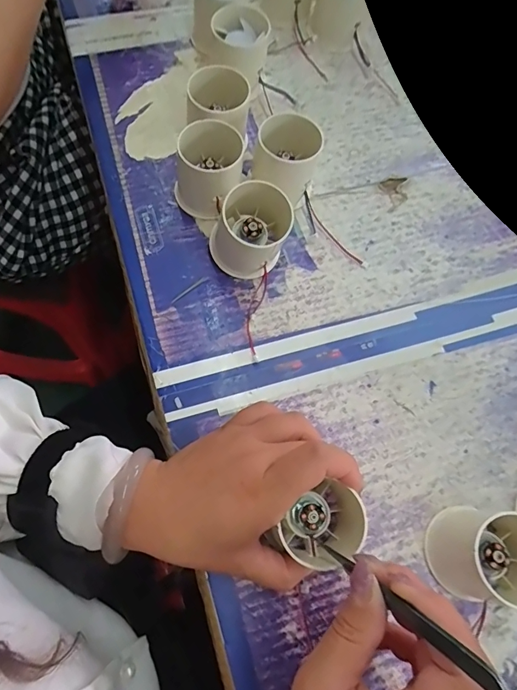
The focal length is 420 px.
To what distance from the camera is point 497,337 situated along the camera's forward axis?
13.55 inches

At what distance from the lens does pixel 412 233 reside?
372mm

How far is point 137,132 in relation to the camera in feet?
1.237

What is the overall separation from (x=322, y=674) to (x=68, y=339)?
73.2cm

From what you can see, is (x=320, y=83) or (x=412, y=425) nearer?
(x=412, y=425)

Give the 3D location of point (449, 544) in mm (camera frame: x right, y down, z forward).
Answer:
(125, 134, 283)

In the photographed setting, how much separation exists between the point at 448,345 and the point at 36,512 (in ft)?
1.025

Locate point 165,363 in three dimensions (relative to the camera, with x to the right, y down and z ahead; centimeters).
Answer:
(-7.0, 1.5, 30.3)

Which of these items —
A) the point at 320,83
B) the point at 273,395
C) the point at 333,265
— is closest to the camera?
the point at 273,395

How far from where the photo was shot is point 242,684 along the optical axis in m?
0.238

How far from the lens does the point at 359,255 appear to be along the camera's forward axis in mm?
359

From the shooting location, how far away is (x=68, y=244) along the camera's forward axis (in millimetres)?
514

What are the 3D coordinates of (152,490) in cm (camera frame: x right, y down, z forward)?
(-6.3, 8.7, 23.6)

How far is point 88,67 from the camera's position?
39.3 centimetres

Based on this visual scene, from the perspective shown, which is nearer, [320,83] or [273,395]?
[273,395]

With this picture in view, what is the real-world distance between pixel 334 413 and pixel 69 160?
416 millimetres

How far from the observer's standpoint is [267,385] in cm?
30.8

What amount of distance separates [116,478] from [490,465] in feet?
0.849

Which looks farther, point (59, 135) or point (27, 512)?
point (59, 135)

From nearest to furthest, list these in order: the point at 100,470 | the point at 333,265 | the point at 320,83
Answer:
the point at 100,470
the point at 333,265
the point at 320,83

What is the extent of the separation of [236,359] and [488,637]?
240mm

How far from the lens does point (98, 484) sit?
0.735 feet

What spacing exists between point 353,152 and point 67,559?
403 mm
